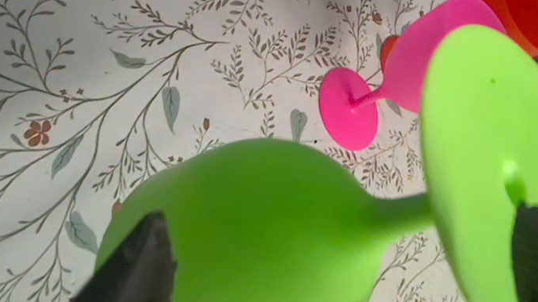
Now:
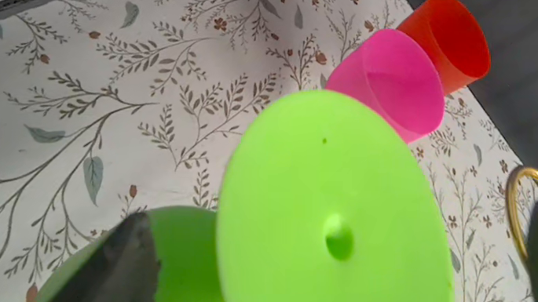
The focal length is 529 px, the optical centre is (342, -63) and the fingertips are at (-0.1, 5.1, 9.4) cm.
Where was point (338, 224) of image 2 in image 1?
[512, 171]
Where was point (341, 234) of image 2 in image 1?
[515, 181]
